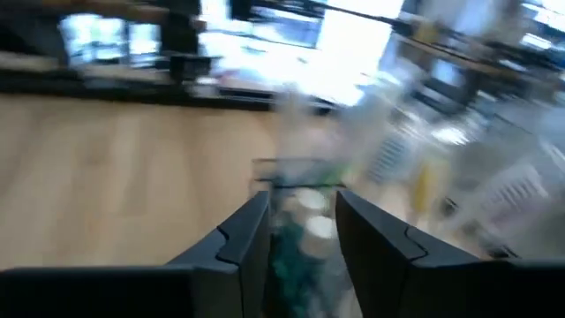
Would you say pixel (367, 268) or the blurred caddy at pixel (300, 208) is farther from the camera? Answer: blurred caddy at pixel (300, 208)
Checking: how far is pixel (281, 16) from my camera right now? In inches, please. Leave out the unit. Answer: 145.2
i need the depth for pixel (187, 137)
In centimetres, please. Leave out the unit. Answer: 44.9
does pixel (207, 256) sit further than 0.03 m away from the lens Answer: yes
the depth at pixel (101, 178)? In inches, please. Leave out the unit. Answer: 13.0
